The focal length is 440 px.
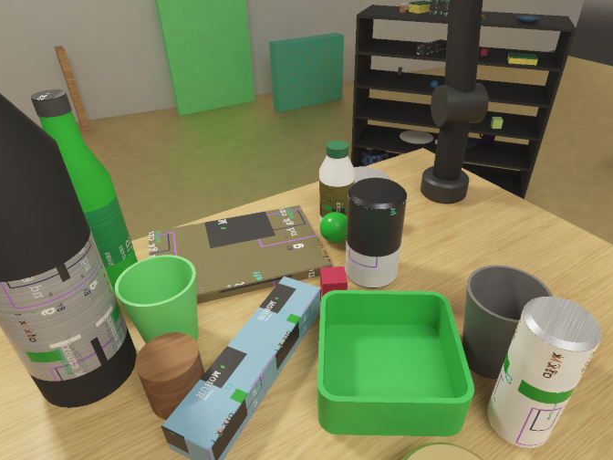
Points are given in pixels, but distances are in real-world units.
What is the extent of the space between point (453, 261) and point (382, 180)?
0.160 metres

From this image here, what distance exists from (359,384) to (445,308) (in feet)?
0.376

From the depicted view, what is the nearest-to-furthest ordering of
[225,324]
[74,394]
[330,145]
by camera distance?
[74,394], [225,324], [330,145]

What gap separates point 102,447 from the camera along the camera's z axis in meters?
0.385

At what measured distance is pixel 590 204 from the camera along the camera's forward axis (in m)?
2.105

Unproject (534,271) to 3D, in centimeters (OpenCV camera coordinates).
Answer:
(29.4, 5.4, 55.0)

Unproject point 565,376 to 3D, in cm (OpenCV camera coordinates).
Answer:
(18.6, 10.5, 30.6)

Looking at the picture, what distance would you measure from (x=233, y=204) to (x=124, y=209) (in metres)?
0.517

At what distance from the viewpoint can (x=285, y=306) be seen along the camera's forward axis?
465 mm

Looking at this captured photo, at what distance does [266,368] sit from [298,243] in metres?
0.217

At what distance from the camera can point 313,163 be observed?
2.525 metres

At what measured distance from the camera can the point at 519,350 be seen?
0.323 m

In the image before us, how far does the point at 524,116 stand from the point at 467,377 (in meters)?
2.197

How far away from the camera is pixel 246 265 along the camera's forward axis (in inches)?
21.88

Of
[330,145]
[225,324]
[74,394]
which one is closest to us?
[74,394]

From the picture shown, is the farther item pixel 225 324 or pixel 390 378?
pixel 225 324

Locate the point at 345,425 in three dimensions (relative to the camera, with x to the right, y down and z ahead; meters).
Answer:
(0.034, 0.168, 0.375)

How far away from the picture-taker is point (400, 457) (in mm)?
365

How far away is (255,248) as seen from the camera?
58.3 cm

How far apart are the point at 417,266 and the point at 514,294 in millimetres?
153

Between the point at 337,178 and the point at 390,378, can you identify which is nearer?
the point at 390,378

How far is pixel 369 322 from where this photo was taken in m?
0.481

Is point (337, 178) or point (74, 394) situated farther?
point (337, 178)
